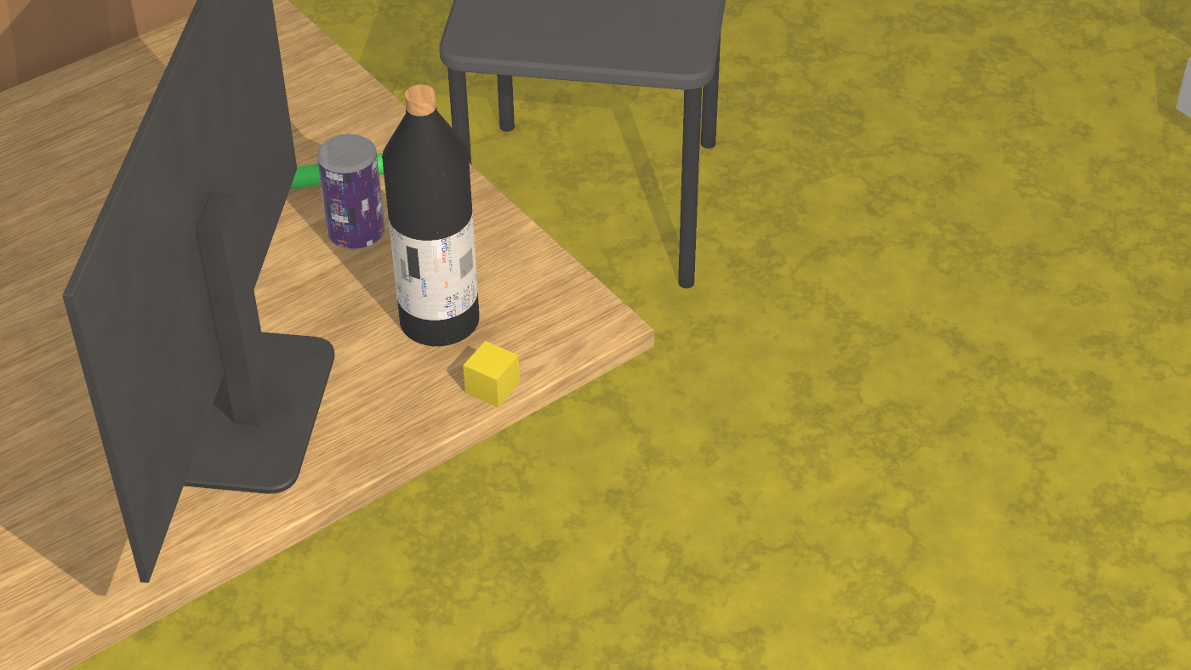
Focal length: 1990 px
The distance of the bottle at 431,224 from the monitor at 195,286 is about 0.3 m.
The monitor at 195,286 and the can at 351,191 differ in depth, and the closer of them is the monitor.
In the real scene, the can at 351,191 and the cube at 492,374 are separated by 0.3 m, point to point.
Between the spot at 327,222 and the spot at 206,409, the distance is 0.4 m.
